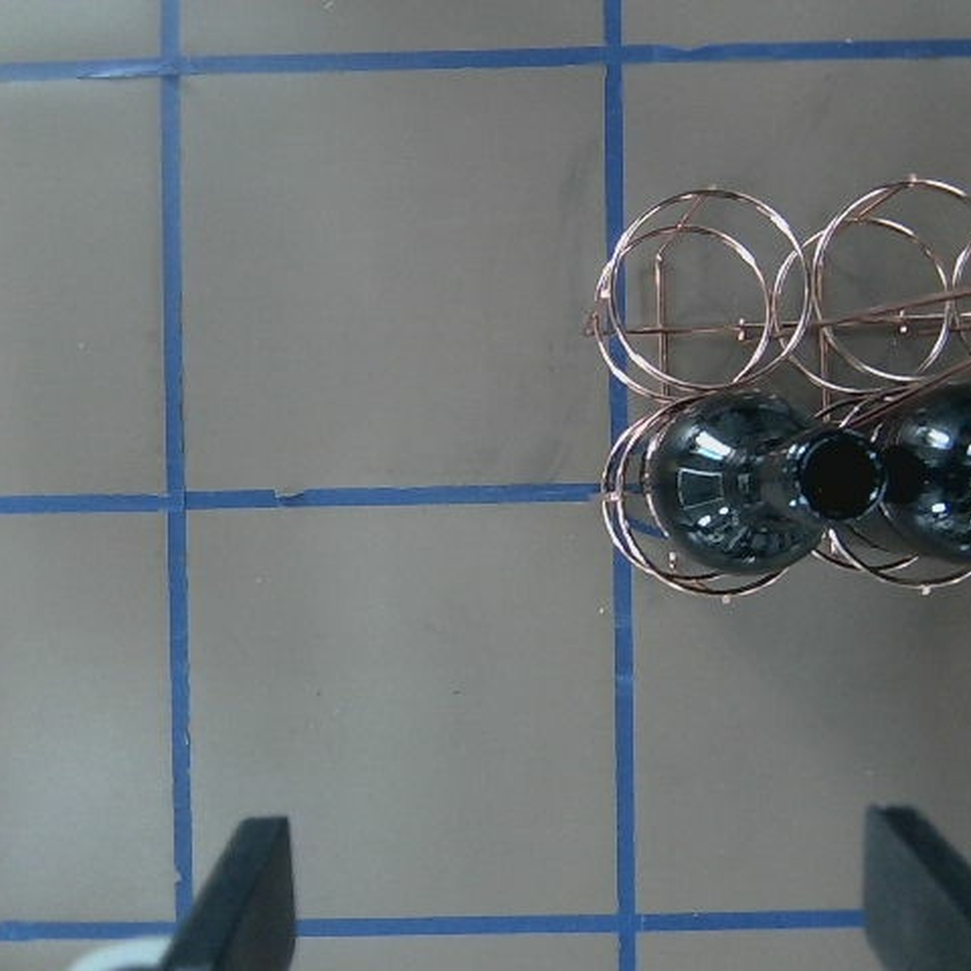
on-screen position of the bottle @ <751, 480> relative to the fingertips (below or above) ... above
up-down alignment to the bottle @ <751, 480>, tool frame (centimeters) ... 4.6 up
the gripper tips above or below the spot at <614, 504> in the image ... below
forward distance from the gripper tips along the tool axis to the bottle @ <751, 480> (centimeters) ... 15.7
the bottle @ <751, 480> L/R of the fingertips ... right
